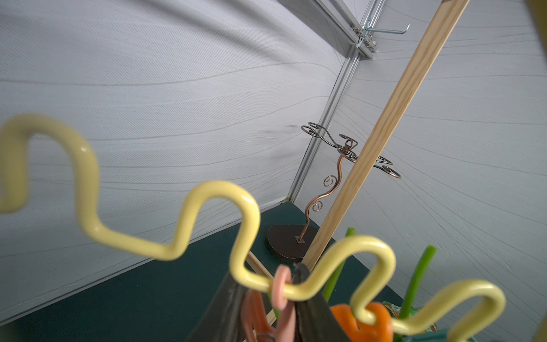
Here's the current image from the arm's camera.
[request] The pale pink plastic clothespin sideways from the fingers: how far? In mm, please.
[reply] Right 4 mm.
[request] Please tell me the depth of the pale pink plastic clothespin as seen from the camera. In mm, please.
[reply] About 68 mm.
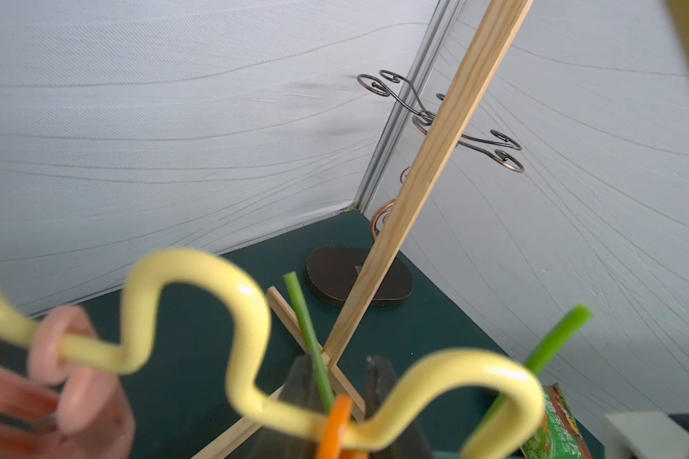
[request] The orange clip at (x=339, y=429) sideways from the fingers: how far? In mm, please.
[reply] Left 1 mm.
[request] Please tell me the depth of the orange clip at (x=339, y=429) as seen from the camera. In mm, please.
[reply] About 65 mm.
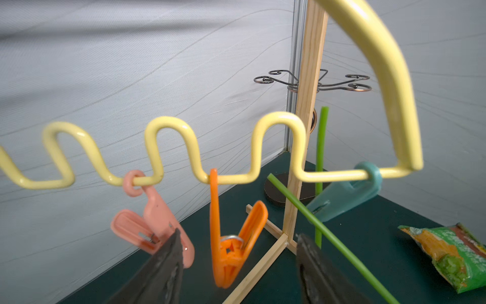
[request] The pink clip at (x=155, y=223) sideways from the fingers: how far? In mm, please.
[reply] Left 47 mm.
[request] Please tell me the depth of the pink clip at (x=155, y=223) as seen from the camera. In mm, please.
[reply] About 93 mm.
